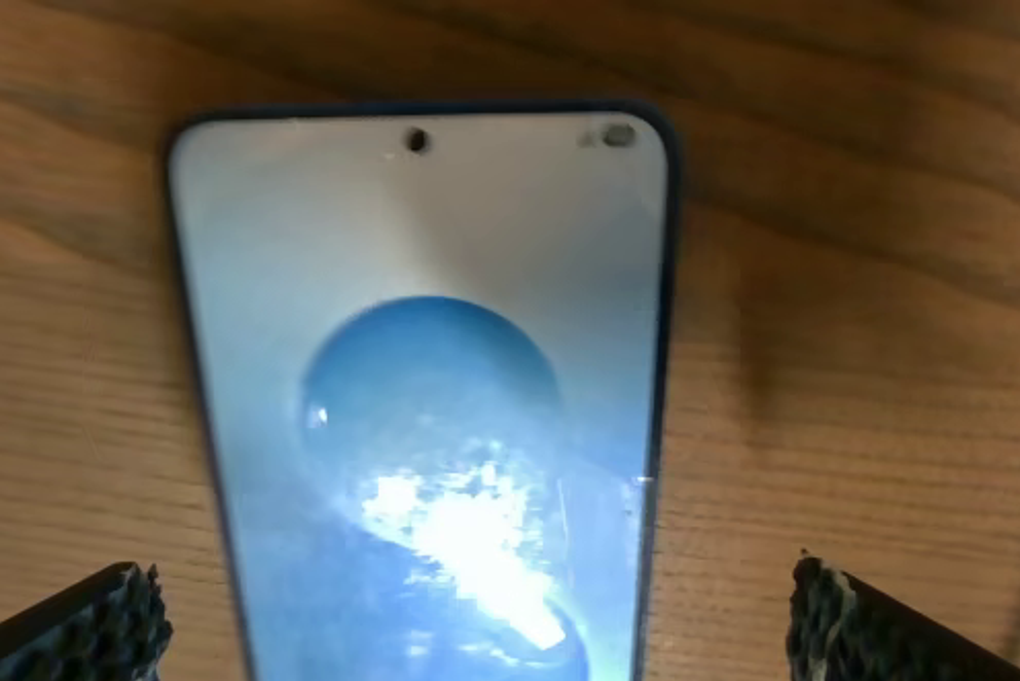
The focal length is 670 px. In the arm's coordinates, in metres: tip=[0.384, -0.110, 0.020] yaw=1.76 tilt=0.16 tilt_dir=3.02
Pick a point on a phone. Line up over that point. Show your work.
Phone: pixel (426, 391)
Going straight down, the gripper lands at: (470, 517)
Error right in the picture ≈ -0.008 m
Error up in the picture ≈ 0.024 m
Picture right, in the arm's axes = (cos(yaw), sin(yaw)) = (cos(1.76), sin(1.76)) = (-0.188, 0.982)
Picture up, in the arm's axes = (-sin(yaw), cos(yaw)) = (-0.982, -0.188)
Move = error right × picture right + error up × picture up = -0.008 × (-0.188, 0.982) + 0.024 × (-0.982, -0.188) = (-0.022, -0.012) m
Goal = tip + move = (0.384, -0.110) + (-0.022, -0.012) = (0.362, -0.122) m
Distance to move = √((-0.022)² + (-0.012)²) = 0.025 m
Lined up already (within 0.02 m)? 0.025 ≥ 0.02, so no
